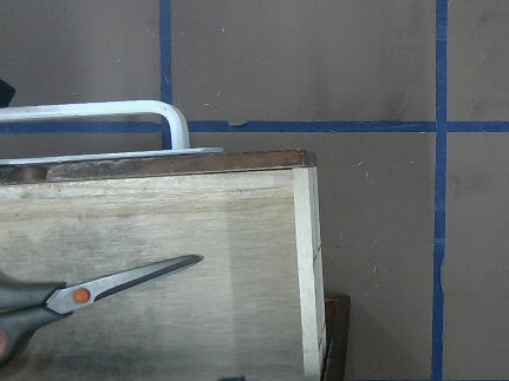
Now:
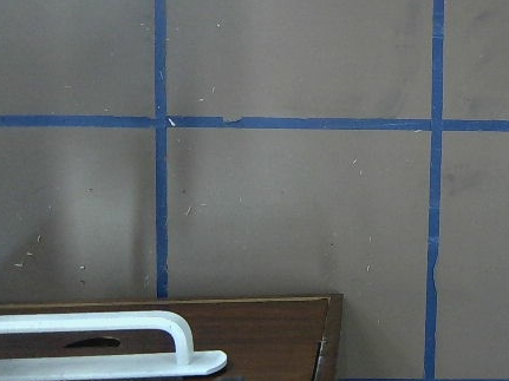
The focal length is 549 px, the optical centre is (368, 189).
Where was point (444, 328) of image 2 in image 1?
[451, 329]
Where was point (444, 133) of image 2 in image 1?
[449, 135]
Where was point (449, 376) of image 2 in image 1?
[457, 378]
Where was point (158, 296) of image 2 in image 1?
hidden
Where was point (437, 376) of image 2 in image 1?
[445, 378]
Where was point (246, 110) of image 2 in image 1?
[251, 114]
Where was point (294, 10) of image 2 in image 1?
[298, 14]
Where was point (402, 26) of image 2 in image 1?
[405, 28]
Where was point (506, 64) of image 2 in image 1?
out of view
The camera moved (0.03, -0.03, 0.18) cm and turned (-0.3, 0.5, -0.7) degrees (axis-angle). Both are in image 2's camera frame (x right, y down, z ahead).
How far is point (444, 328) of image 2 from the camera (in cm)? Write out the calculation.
Match in image 1: (451, 329)
Lens distortion: small
Without the rotation = (451, 329) rotated by (0.3, -0.5, 0.7) degrees = (444, 327)
Parallax in y = 327 - 328 = -1 px, too small to triangulate
Depth ≈ 50.3 cm
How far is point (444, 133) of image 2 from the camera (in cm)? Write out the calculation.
Match in image 1: (449, 135)
Lens distortion: small
Without the rotation = (449, 135) rotated by (0.3, -0.5, 0.7) degrees = (445, 133)
Parallax in x = 445 - 444 = 1 px, too small to triangulate
Depth ≈ 49.0 cm
